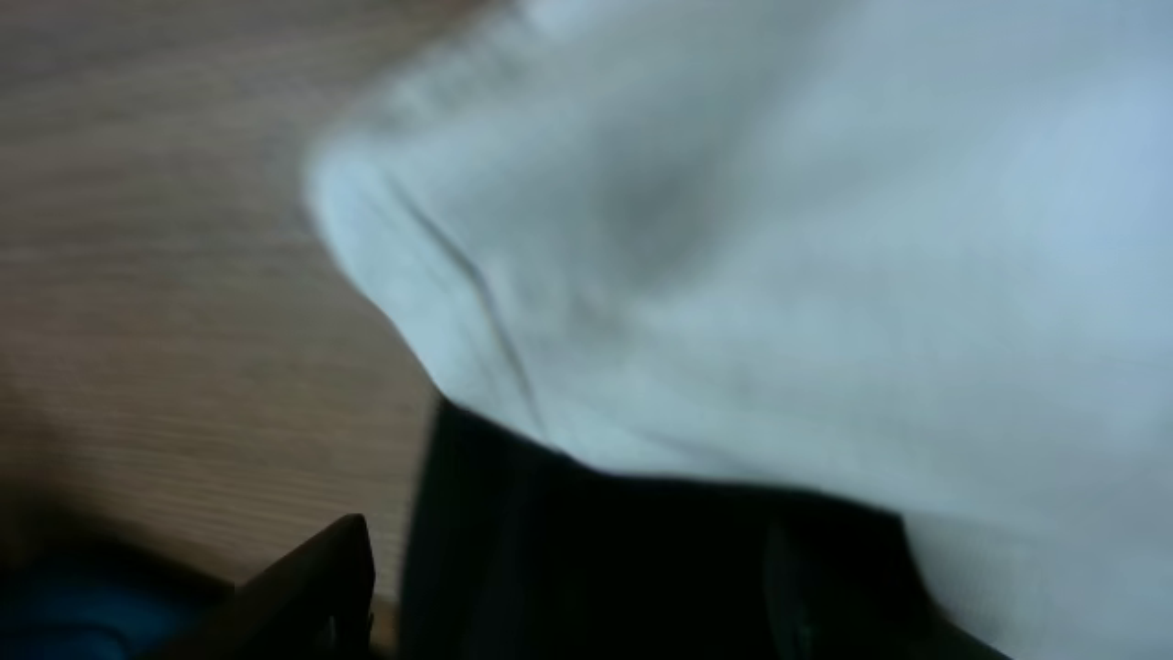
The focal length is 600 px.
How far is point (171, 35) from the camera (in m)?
0.137
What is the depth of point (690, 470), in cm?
11.6
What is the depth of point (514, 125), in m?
0.114
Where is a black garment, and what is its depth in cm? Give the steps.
Pixel: (576, 561)
Endpoints: (411, 531), (902, 531)
Apparent span = 902 - 411 = 491 px
Actual span ≈ 10.6 cm
Depth = focal length · actual span / apparent span = 600 · 10.6 / 491 = 13.0 cm
